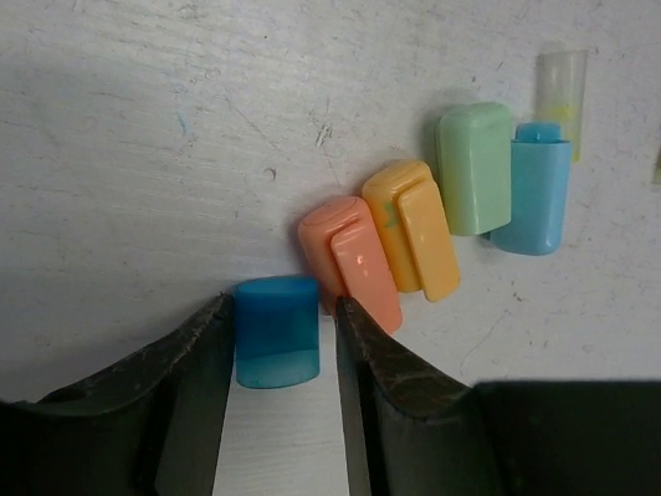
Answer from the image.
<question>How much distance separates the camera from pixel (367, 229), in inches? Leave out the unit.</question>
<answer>5.7</answer>
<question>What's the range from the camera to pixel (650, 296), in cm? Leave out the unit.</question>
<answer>24.6</answer>
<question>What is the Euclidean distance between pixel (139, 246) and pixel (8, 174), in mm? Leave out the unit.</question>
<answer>37</answer>
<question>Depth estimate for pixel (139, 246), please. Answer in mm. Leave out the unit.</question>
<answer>134</answer>
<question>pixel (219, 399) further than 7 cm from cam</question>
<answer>yes</answer>
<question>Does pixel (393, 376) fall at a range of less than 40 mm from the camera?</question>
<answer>no</answer>
